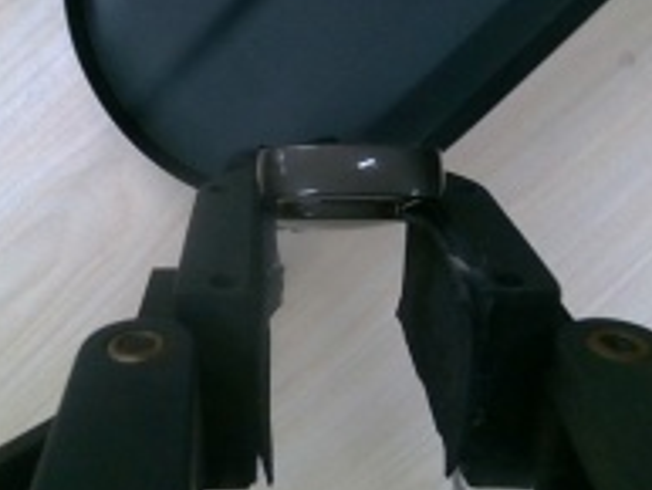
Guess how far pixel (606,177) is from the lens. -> roughly 11.5 inches
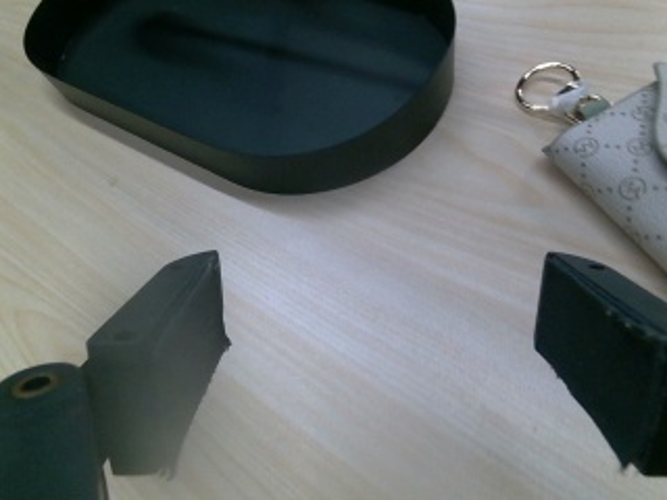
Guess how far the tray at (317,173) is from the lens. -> roughly 8.2 inches
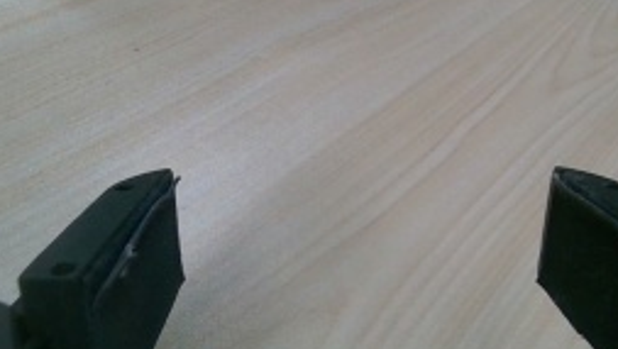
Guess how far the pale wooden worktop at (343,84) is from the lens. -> roughly 7.3 inches
